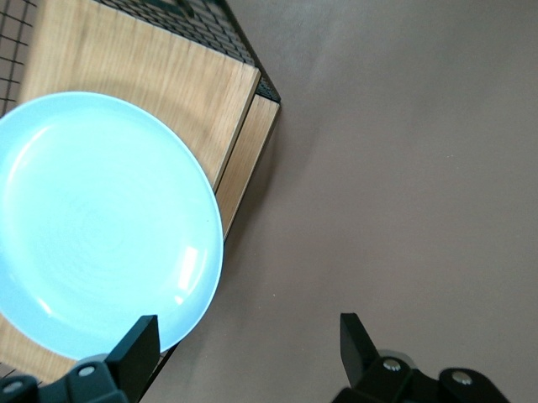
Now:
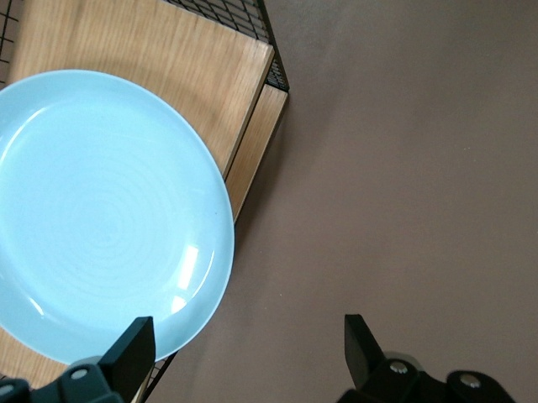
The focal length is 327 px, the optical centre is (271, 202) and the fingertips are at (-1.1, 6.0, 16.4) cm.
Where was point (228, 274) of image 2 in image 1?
[219, 276]
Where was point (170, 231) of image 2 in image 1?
[167, 236]
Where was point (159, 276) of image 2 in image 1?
[157, 277]
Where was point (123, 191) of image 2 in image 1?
[124, 199]
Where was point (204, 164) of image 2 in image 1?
[196, 177]
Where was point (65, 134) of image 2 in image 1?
[70, 149]
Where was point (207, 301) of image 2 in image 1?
[200, 300]
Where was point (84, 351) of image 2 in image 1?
[88, 347]
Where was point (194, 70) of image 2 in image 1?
[187, 91]
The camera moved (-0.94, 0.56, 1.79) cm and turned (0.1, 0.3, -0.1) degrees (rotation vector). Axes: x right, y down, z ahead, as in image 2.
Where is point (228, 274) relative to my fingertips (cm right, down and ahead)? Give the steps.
In image 1: (219, 276)
Lens distortion: small
Without the rotation = (219, 276) rotated by (-0.1, -0.3, 0.1) degrees = (217, 277)
Disparity in x = 217 - 228 = -11 px
Pixels from centre = 217 - 271 = -54 px
Depth = (focal length * move right - pixels from centre * move ahead) / disparity = (327 * (-0.94) - (-54) * 1.79) / (-11) = (-307.38 - (-96.66)) / (-11) = -210.72 / (-11) = 19.2 cm
Right of the camera = (x - centre x) * depth / focal length = (228 - 271) * 19.2 / 327 = -2.5 cm
Down from the camera = (y - centre y) * depth / focal length = (274 - 202) * 19.2 / 327 = 4.2 cm
Offset = (right, down, depth) - fingertips = (-2.5, 4.2, 19.2) - (-1.1, 6.0, 16.4) = (-1.4, -1.8, 2.8) cm
Between the fingers? no
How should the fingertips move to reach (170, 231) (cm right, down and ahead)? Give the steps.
In image 1: (167, 236)
Lens distortion: small
Without the rotation = (167, 236) rotated by (-0.1, -0.3, 0.1) degrees = (165, 236)
Disparity in x = 165 - 170 = -5 px, too small to triangulate
Estimated depth ~ 20.1 cm
Right of the camera = (x - centre x) * depth / focal length = (170 - 271) * 20.1 / 327 = -6.2 cm
Down from the camera = (y - centre y) * depth / focal length = (231 - 202) * 20.1 / 327 = 1.8 cm
Offset = (right, down, depth) - fingertips = (-6.2, 1.8, 20.1) - (-1.1, 6.0, 16.4) = (-5.1, -4.2, 3.7) cm
Between the fingers? no
